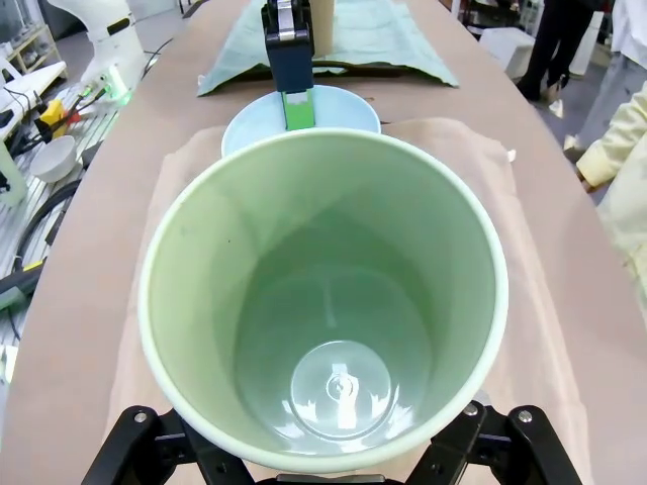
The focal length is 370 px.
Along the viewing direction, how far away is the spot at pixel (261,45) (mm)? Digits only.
504
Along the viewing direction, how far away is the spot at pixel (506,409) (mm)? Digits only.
213
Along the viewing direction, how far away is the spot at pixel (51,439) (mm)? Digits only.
205
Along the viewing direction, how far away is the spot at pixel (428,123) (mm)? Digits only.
358
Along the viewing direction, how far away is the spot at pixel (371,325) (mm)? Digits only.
175
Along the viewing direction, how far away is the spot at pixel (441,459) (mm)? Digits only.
86
